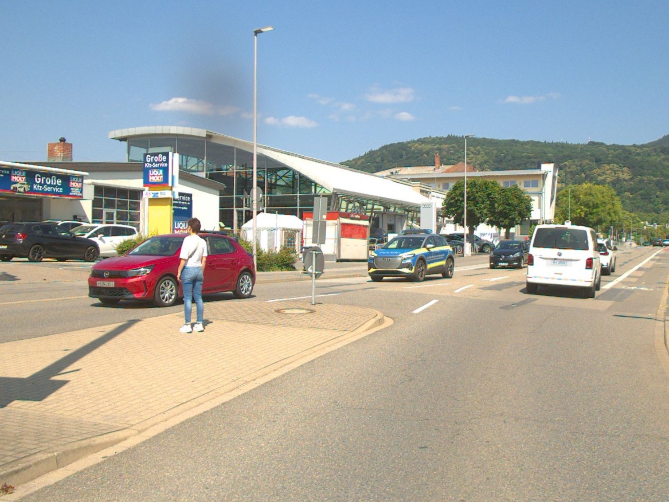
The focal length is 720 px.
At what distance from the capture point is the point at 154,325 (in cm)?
1157

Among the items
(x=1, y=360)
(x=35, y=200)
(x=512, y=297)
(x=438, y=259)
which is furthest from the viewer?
(x=35, y=200)

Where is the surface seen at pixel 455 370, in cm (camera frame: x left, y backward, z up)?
(-143, -845, -134)

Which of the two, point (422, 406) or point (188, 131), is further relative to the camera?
point (188, 131)

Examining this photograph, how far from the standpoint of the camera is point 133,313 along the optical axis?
13.2m

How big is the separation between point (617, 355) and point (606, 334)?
2574 millimetres

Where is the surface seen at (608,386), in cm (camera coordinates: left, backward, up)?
(-297, -771, -141)

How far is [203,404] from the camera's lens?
266 inches

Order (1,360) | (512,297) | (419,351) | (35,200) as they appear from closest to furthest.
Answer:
(1,360) → (419,351) → (512,297) → (35,200)

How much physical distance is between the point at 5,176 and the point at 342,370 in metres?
27.3

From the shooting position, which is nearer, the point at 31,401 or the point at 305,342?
the point at 31,401

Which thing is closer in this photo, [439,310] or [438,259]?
[439,310]

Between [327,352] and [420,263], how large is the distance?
601 inches

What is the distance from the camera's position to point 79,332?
10.8m

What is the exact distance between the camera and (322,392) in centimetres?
732

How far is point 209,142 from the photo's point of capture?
198ft

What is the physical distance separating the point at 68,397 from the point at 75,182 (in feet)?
98.0

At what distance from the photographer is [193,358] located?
29.1 feet

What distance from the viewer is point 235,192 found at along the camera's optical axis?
59.1 meters

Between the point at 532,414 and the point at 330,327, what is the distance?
5.39m

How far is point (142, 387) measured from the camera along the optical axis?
24.1ft

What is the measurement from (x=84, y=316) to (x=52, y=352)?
3.66m

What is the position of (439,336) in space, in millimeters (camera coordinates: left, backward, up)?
(-1609, -10966, -1246)
